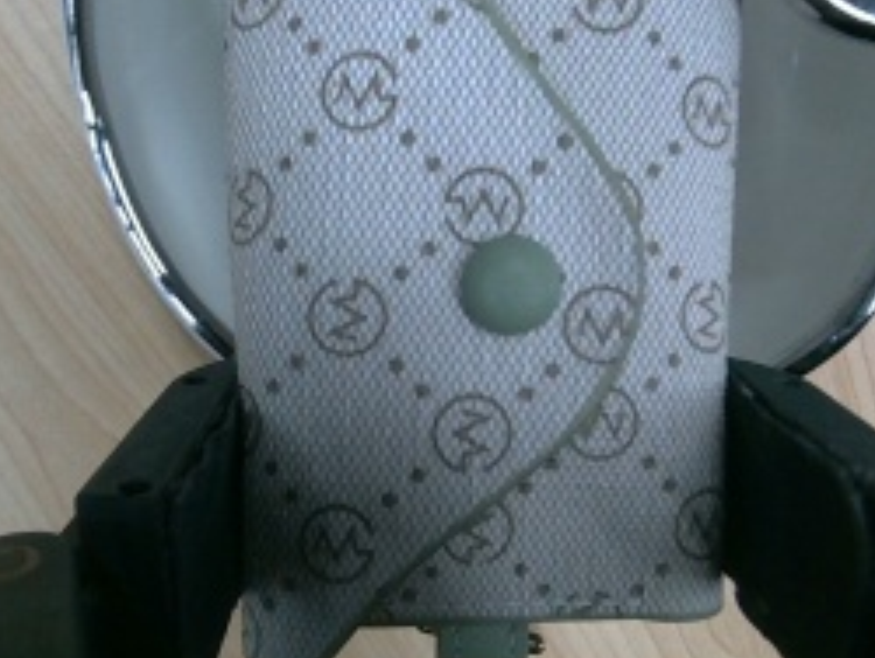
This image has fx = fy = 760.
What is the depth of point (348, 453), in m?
0.09
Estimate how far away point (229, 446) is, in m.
0.08
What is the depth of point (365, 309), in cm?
8.2
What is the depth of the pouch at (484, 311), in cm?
8.5
